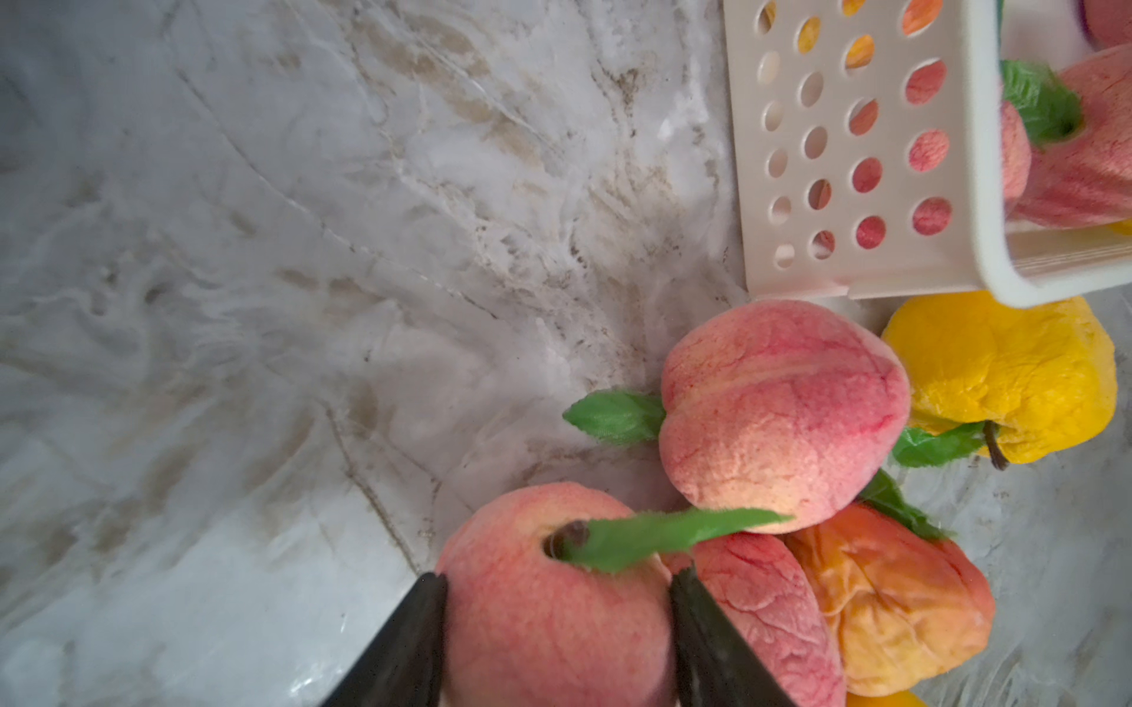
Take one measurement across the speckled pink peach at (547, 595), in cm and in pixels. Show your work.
Real size ≈ 4.4 cm
Opposite edges: (448, 598), (667, 593)
Size in the image = √((667 − 448)² + (598 − 593)²) = 219 px
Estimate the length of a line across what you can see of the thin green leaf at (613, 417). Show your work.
Real size ≈ 1.8 cm
Opposite edges: (610, 442), (618, 391)
Size in the image = √((618 − 610)² + (442 − 391)²) = 52 px
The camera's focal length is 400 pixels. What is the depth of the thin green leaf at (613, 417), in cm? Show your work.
Depth = focal length × real size / size in the image = 400 × 1.8 / 52 = 13.8 cm
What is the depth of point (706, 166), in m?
0.156
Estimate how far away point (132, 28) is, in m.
0.100
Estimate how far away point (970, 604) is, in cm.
11.8
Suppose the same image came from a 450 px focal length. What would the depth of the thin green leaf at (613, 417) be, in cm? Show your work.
Depth = focal length × real size / size in the image = 450 × 1.8 / 52 = 15.6 cm
